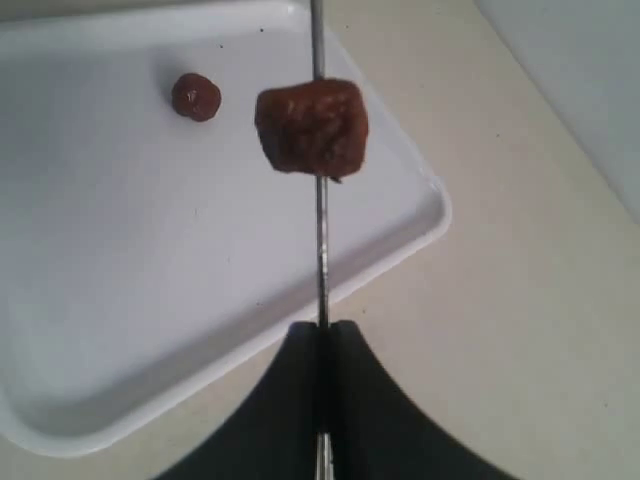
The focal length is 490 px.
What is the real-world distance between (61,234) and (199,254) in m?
0.06

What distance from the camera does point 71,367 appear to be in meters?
0.19

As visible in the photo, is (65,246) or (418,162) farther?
(418,162)

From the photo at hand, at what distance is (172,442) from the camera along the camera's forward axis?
0.19 metres

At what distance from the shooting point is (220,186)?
25.4 cm

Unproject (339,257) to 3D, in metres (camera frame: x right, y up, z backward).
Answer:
(0.011, -0.020, -0.266)

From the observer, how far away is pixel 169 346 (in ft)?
0.68

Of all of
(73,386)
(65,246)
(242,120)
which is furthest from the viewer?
(242,120)

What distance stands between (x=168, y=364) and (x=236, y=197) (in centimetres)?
9.0

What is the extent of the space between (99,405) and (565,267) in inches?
11.82

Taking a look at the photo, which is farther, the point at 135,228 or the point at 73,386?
the point at 135,228

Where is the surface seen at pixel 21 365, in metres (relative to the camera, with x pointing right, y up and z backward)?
(-0.109, -0.053, -0.182)

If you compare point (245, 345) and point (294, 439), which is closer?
point (294, 439)

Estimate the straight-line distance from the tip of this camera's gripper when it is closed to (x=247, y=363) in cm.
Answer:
10.9

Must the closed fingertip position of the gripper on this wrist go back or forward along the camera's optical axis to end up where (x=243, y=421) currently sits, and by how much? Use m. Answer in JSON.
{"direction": "back", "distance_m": 0.044}

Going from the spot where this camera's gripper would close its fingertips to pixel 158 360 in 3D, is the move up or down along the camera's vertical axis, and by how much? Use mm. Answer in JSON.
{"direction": "down", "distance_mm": 23}

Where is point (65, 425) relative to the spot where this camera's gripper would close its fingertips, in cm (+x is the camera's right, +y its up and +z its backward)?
(-9.2, -3.9, -5.8)

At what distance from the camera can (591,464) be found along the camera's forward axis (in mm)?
273

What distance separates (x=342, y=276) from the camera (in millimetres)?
258

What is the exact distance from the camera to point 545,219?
0.36 m

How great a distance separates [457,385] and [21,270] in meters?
0.21

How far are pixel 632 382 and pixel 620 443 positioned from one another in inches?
1.81

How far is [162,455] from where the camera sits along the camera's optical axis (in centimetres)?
18.9

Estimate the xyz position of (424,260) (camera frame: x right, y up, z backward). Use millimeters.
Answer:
(63, -23, -292)

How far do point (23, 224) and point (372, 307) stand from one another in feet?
0.55

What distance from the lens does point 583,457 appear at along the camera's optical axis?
27.4 centimetres

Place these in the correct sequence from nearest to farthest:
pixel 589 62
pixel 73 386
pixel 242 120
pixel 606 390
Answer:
pixel 73 386 < pixel 242 120 < pixel 606 390 < pixel 589 62
